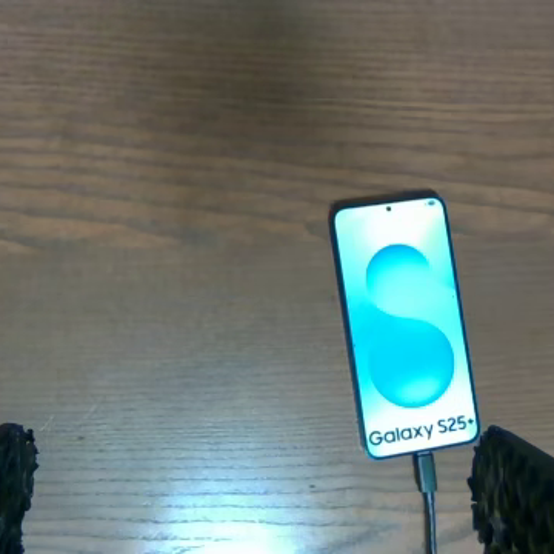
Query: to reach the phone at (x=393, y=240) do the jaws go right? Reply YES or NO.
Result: YES
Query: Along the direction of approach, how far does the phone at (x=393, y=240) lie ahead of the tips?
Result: about 22.0 centimetres
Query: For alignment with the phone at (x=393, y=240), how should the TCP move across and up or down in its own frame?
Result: 8.5 centimetres right; 4.4 centimetres down
